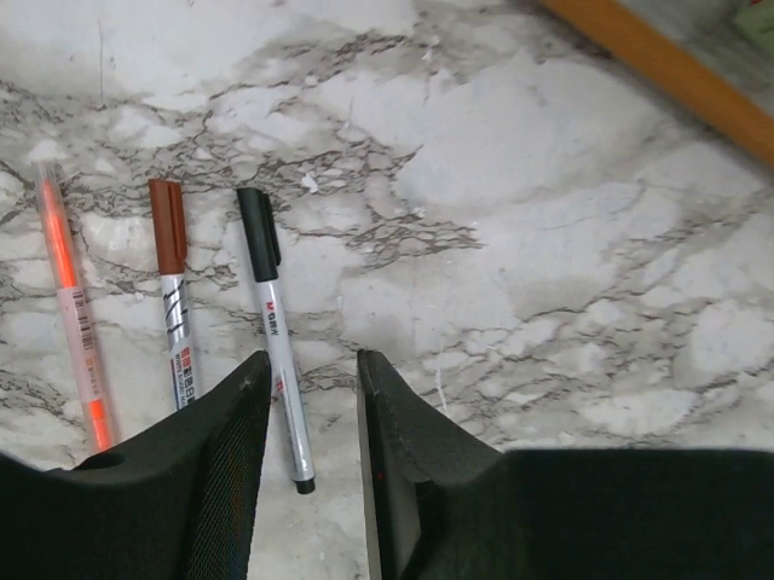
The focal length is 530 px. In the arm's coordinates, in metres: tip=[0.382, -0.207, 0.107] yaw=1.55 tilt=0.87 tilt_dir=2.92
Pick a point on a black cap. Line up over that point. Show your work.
Black cap: pixel (254, 202)
Going straight down, the gripper lands at: (276, 333)
Gap right in the image ≈ -0.010 m
Gap up in the image ≈ 0.057 m
Image right, in the arm's axes = (cos(yaw), sin(yaw)) = (cos(1.55), sin(1.55)) = (0.021, 1.000)
Image up, in the arm's axes = (-sin(yaw), cos(yaw)) = (-1.000, 0.021)
Move = gap right × image right + gap up × image up = -0.010 × (0.021, 1.000) + 0.057 × (-1.000, 0.021) = (-0.057, -0.009) m
New position = tip + move = (0.382, -0.207) + (-0.057, -0.009) = (0.325, -0.216) m
Distance to move = √((-0.057)² + (-0.009)²) = 0.058 m
Lined up to begin with (within 0.02 m)? 0.058 ≥ 0.02, so no
